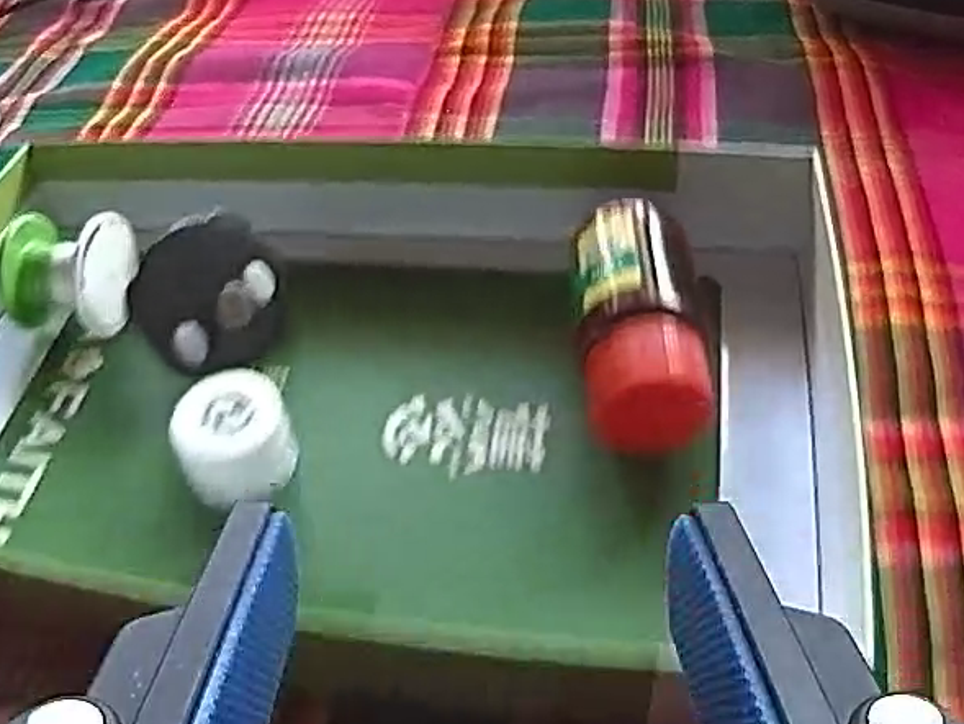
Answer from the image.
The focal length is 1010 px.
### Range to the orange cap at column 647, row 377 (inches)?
8.5 inches.

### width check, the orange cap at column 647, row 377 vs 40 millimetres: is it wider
No.

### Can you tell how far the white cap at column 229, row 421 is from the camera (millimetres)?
226 millimetres.

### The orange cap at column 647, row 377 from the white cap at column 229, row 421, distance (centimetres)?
9.5 centimetres.

